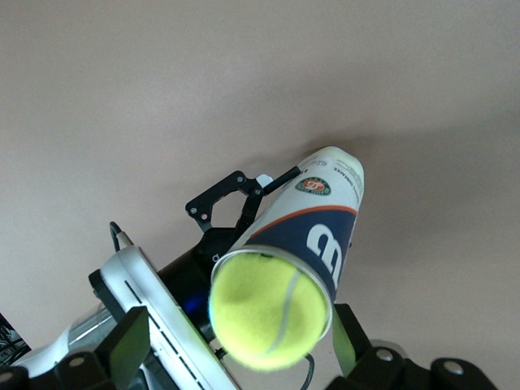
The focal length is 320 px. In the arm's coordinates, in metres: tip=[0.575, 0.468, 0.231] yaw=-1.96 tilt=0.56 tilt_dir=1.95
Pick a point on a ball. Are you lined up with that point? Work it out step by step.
Ball: pixel (268, 312)
Going straight down, the gripper lands at: (244, 305)
Offset right in the picture: about 0.012 m
Offset up in the picture: about -0.003 m
Picture right, in the arm's axes = (cos(yaw), sin(yaw)) = (cos(-1.96), sin(-1.96)) = (-0.379, -0.925)
Picture up, in the arm's axes = (-sin(yaw), cos(yaw)) = (0.925, -0.379)
Move = offset right * picture right + offset up * picture up = 0.012 * (-0.379, -0.925) + (-0.003) * (0.925, -0.379) = (-0.007, -0.010) m
Goal = tip + move = (0.575, 0.468) + (-0.007, -0.010) = (0.568, 0.458) m
Length of the move = sqrt((-0.007)^2 + (-0.010)^2) = 0.012 m
Lined up (within 0.02 m)? 0.012 < 0.02, so yes
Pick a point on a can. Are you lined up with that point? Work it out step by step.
Can: pixel (313, 231)
Going straight down, the gripper lands at: (244, 305)
Offset right in the picture: about 0.020 m
Offset up in the picture: about 0.017 m
Picture right, in the arm's axes = (cos(yaw), sin(yaw)) = (cos(-1.96), sin(-1.96)) = (-0.379, -0.925)
Picture up, in the arm's axes = (-sin(yaw), cos(yaw)) = (0.925, -0.379)
Move = offset right * picture right + offset up * picture up = 0.020 * (-0.379, -0.925) + 0.017 * (0.925, -0.379) = (0.008, -0.025) m
Goal = tip + move = (0.575, 0.468) + (0.008, -0.025) = (0.583, 0.443) m
Length of the move = sqrt(0.008^2 + (-0.025)^2) = 0.026 m
Lined up (within 0.02 m)? 0.026 >= 0.02, so no
